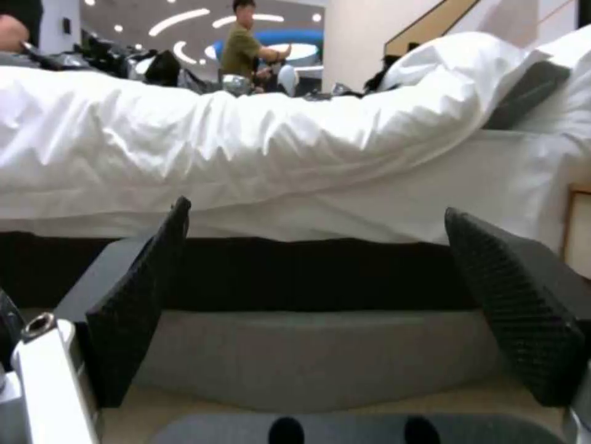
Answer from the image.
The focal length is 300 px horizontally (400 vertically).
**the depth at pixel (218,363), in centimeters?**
approximately 64.1 centimeters

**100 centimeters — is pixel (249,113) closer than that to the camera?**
yes

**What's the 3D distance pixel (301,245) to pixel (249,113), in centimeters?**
approximately 22.4 centimeters

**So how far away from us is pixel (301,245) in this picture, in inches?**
approximately 24.9 inches

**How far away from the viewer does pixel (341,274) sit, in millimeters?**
approximately 655 millimeters

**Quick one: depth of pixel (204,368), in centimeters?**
approximately 64.9 centimeters

